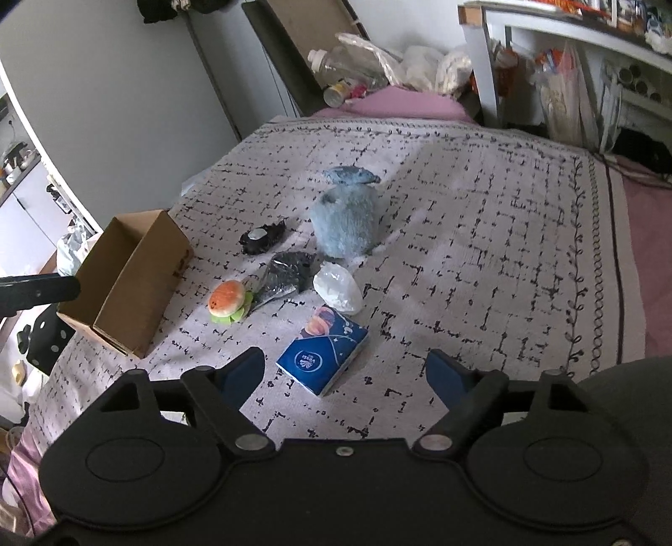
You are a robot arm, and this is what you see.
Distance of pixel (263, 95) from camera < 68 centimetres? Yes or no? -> no
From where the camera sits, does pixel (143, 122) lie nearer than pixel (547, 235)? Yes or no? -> no
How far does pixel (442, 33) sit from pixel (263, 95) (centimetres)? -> 91.5 centimetres
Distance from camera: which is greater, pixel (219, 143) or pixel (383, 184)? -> pixel (219, 143)
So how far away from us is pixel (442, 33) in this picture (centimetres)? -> 72.8 centimetres
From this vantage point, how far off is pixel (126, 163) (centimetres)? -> 113.8 centimetres
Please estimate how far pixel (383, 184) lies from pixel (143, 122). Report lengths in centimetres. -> 137.2 centimetres
